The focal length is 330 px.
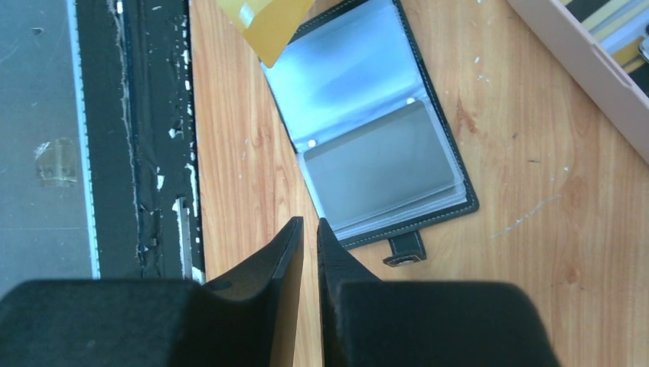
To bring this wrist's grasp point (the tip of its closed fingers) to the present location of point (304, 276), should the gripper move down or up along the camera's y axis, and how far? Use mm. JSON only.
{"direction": "down", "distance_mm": 52}

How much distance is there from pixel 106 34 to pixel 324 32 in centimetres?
20.7

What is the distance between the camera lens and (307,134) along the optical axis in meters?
0.229

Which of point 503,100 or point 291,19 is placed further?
point 503,100

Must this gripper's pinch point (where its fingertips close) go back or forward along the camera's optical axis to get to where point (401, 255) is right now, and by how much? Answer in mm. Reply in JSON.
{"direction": "forward", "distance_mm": 69}

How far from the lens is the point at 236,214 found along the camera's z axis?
26.4 cm

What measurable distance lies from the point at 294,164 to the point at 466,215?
123mm

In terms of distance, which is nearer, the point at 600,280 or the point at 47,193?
the point at 600,280

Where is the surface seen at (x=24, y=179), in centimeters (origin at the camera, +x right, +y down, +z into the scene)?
(-30.9, -0.3, 33.8)

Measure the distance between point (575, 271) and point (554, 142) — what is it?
3.03 inches

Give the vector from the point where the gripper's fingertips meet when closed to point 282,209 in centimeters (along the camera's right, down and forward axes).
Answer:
(-2.4, 0.1, 10.1)

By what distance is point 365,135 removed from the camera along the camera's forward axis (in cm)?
21.3

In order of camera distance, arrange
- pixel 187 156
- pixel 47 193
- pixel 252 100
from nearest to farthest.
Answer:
1. pixel 252 100
2. pixel 187 156
3. pixel 47 193

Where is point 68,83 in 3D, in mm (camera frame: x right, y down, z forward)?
(-239, -93, 308)

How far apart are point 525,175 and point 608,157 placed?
4.2cm

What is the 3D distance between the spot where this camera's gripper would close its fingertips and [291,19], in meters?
0.097

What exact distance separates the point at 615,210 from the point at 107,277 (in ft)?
1.306

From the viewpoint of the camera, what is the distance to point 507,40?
0.637 feet

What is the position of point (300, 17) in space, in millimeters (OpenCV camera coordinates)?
(-10, -77, 154)

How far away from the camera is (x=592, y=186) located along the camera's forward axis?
0.186 metres

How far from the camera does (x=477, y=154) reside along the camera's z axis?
204 mm

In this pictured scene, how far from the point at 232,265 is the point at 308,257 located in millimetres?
68

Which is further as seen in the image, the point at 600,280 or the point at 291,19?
the point at 600,280

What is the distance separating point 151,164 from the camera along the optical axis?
287mm

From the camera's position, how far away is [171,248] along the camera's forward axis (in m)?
0.288

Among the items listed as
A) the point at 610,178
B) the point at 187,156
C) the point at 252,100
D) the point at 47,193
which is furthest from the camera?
the point at 47,193

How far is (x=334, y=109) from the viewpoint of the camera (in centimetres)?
22.2
